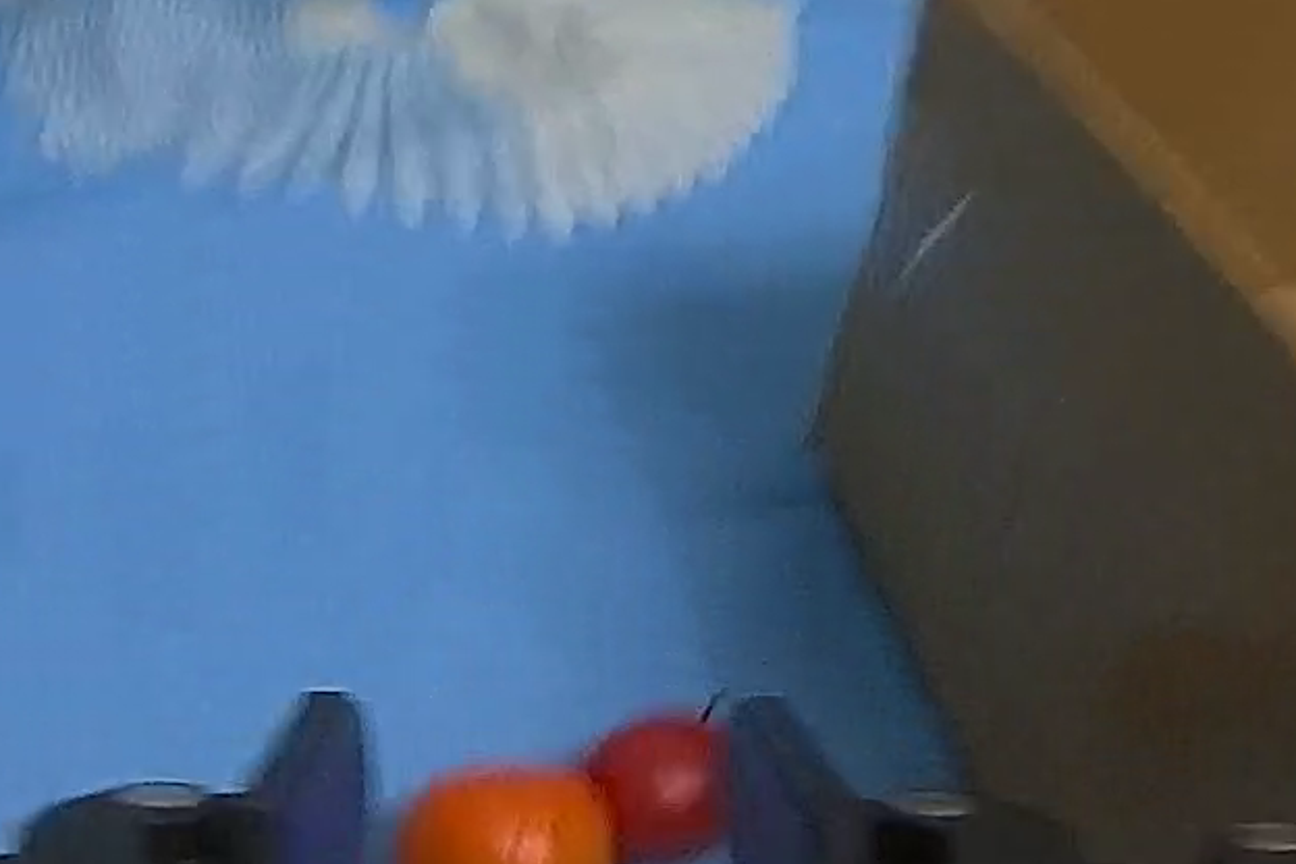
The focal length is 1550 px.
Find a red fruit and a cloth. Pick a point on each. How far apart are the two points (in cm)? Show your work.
Red fruit: at (665, 790), depth: about 28.1 cm
Cloth: at (79, 468), depth: about 34.7 cm
Difference across the image: about 14.2 cm
Depth difference = 34.7 - 28.1 = 6.6 cm
Straight-line distance = sqrt(difference across the image^2 + depth difference^2) = sqrt(14.2^2 + 6.6^2) = 15.7 cm
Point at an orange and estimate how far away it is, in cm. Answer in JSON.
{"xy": [505, 852], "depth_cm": 25.7}
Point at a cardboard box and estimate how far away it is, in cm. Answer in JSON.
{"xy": [1222, 302], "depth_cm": 22.5}
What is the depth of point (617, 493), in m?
0.361
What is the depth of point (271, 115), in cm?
45.9
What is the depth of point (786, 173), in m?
0.460
